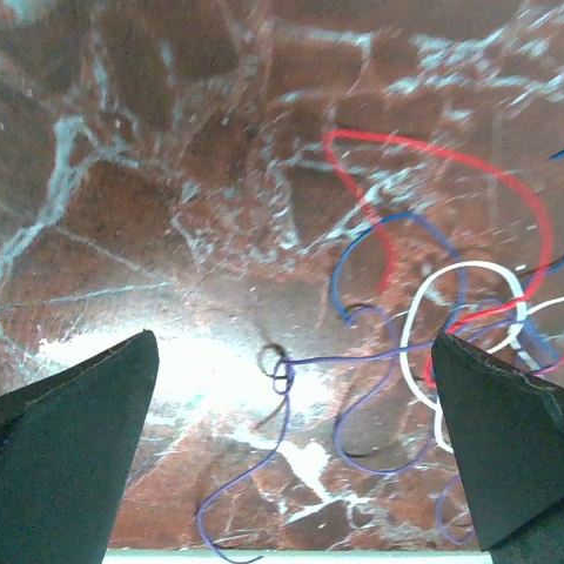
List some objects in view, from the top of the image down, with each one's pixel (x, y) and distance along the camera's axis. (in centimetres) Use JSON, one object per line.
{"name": "blue string", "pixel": [335, 297], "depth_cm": 23.2}
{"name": "purple string", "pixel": [283, 375], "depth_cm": 23.4}
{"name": "blue string", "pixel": [289, 376], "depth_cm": 23.6}
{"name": "blue string", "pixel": [349, 413], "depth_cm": 25.8}

